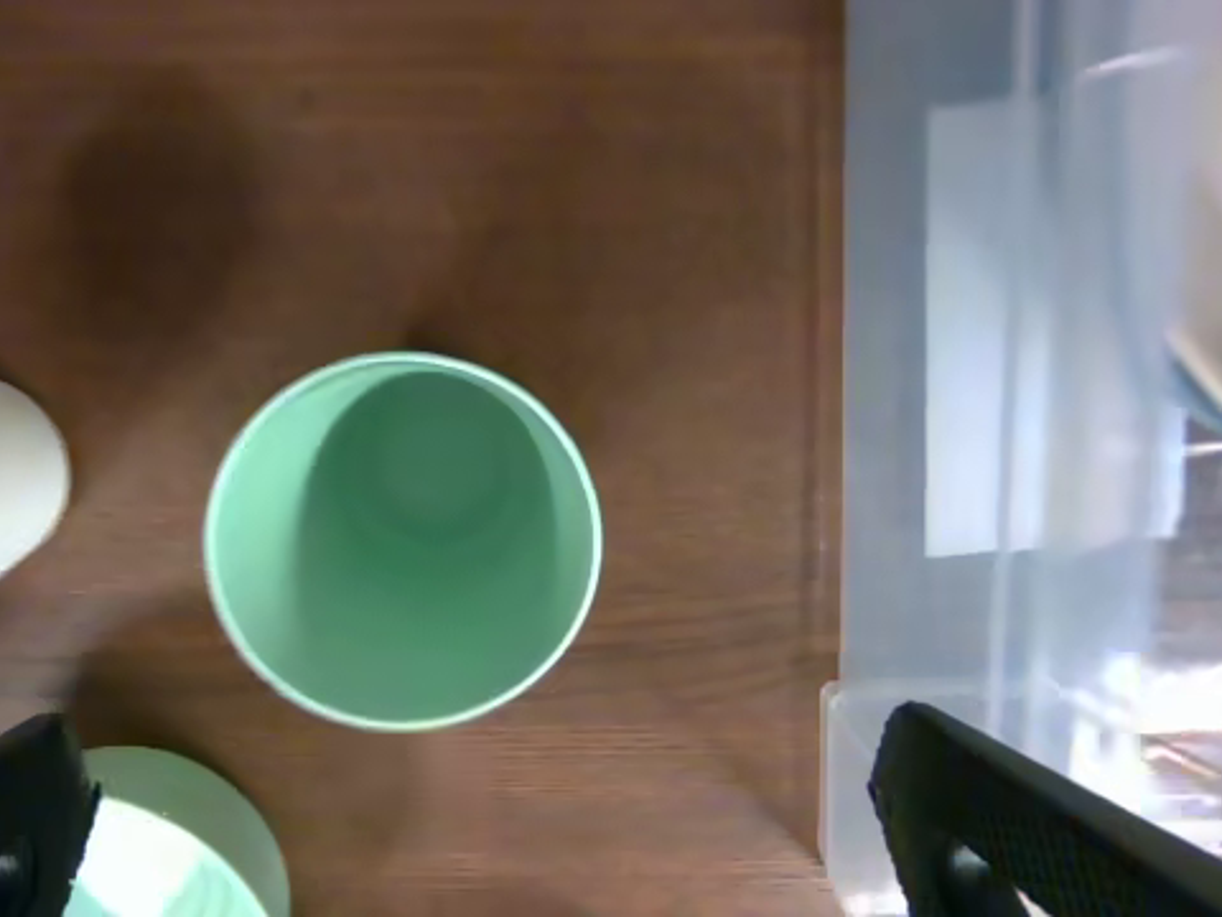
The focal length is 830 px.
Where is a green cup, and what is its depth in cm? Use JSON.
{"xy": [406, 543], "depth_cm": 24.7}
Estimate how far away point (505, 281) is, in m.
0.24
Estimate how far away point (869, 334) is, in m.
0.23
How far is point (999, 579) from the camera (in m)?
0.24
